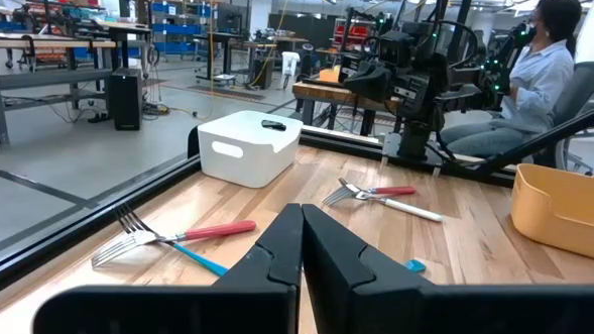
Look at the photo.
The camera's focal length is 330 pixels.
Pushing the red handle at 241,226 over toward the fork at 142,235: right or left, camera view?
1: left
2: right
1: left

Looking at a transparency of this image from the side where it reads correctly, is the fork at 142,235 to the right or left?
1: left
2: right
1: left

